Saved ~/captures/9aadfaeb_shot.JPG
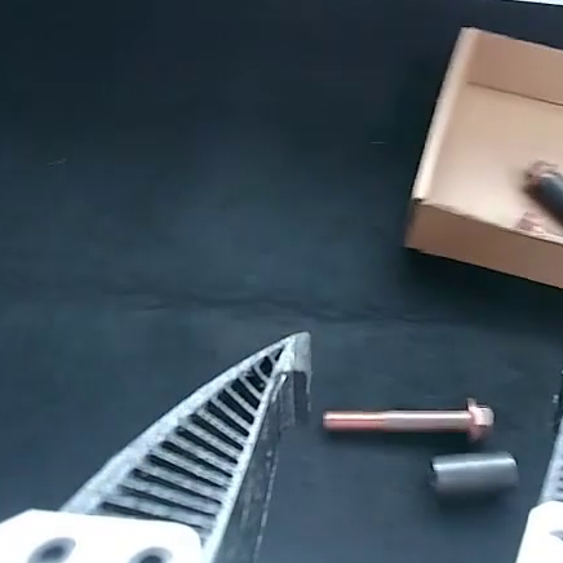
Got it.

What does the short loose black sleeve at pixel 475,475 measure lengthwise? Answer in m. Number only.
0.035
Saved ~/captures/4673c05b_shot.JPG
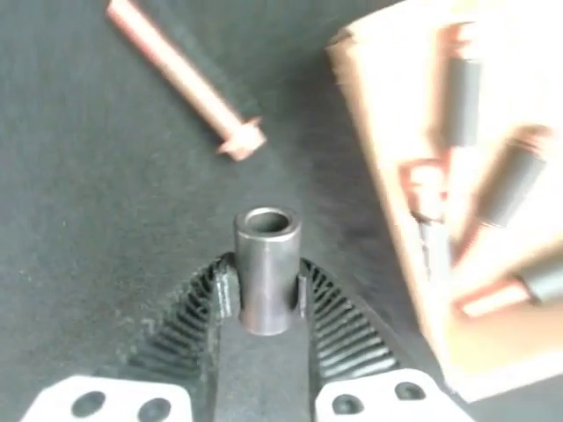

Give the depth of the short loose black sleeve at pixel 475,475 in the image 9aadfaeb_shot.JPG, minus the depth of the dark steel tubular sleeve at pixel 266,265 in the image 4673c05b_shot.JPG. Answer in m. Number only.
0.123
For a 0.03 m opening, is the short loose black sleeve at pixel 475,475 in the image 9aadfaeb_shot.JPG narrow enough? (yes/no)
Yes.
